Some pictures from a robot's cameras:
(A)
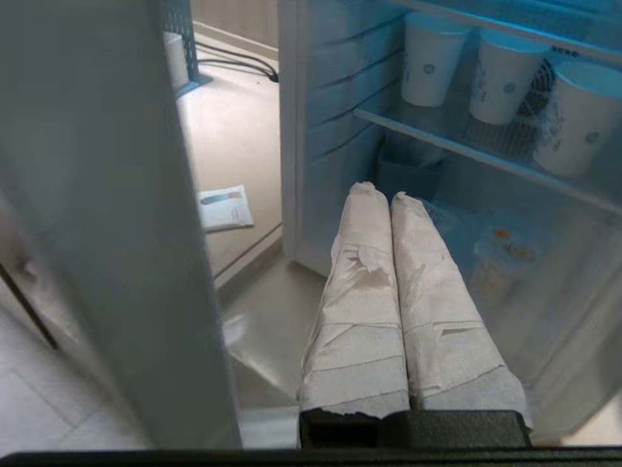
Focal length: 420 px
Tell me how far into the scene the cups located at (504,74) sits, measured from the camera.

About 0.414 meters.

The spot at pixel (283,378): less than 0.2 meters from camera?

Nope.

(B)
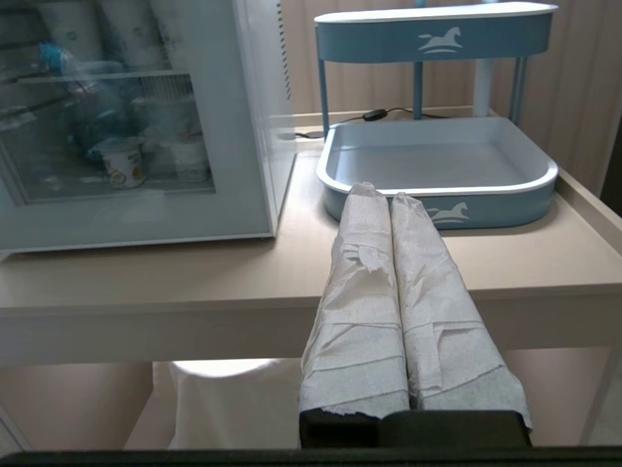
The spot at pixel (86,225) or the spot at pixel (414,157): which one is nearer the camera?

The spot at pixel (86,225).

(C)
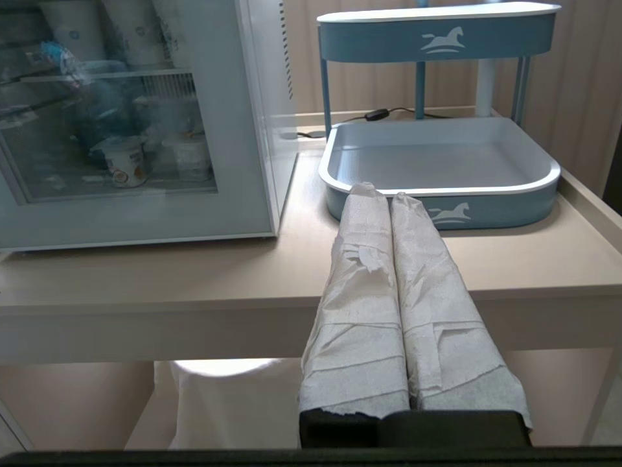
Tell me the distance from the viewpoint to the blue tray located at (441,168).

About 0.718 meters.

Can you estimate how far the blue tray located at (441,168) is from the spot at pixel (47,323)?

About 0.609 meters.

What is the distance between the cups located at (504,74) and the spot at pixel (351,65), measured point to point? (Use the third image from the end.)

About 0.158 meters.

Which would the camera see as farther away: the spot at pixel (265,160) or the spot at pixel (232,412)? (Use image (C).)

The spot at pixel (232,412).

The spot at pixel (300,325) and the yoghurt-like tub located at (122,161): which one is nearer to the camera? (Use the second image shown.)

The spot at pixel (300,325).

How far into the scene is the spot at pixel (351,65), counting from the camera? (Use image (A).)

About 0.419 meters.

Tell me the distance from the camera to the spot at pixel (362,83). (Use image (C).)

About 0.999 meters.

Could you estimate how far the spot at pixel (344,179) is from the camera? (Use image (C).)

About 0.709 meters.

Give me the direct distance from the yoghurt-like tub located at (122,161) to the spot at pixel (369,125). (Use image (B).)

About 0.448 meters.

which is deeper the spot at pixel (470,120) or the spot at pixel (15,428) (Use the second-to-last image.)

The spot at pixel (470,120).

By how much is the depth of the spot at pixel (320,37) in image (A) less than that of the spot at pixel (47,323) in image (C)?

0.148 meters.

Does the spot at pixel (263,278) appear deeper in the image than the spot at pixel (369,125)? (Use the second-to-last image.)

Nope.

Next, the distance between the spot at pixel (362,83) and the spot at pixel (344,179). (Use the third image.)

About 0.400 meters.

